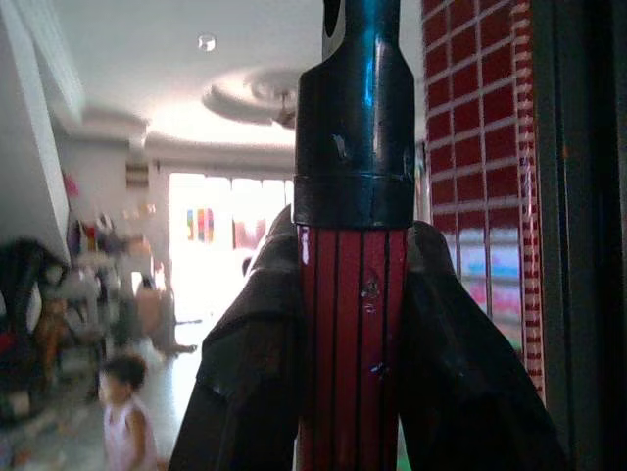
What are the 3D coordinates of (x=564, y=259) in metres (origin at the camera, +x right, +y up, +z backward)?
(0.310, -0.031, -0.498)

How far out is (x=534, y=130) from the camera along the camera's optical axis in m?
0.494

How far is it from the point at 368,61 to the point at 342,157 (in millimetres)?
16

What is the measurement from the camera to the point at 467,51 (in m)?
0.572

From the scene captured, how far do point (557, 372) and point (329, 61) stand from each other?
1.820 feet

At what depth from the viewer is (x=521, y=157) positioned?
0.502m

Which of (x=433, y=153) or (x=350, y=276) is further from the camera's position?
(x=433, y=153)

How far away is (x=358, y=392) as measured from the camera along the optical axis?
7.0 centimetres

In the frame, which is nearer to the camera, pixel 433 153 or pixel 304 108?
pixel 304 108

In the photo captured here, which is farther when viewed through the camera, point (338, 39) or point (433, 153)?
point (433, 153)

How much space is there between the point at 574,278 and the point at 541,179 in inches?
5.19

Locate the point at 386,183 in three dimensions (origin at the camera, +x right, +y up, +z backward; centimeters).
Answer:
(1.1, 0.9, -6.6)

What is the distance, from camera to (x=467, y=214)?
575 mm

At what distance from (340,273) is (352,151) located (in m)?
0.020

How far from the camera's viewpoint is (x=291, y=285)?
0.069 meters

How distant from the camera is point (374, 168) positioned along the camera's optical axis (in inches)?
2.57

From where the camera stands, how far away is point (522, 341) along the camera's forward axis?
50.3 centimetres
